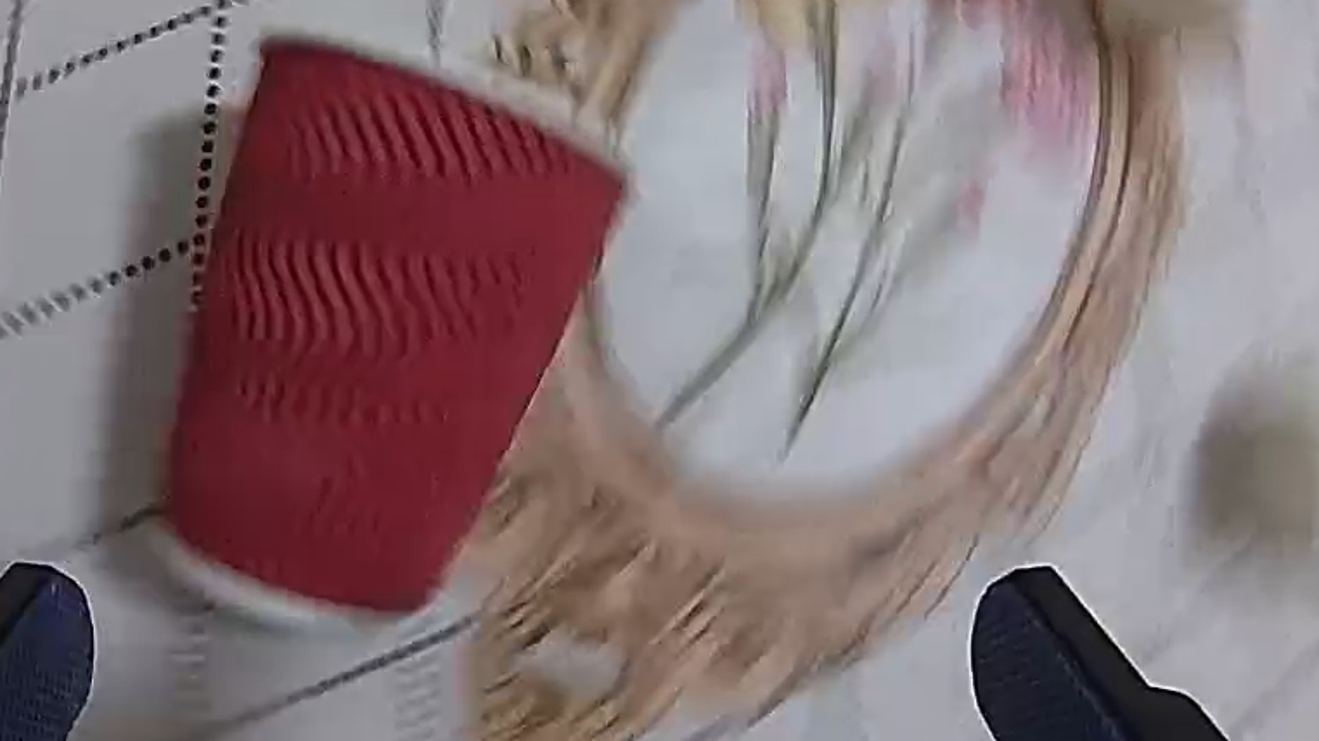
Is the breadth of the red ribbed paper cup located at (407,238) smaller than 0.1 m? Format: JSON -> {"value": true}
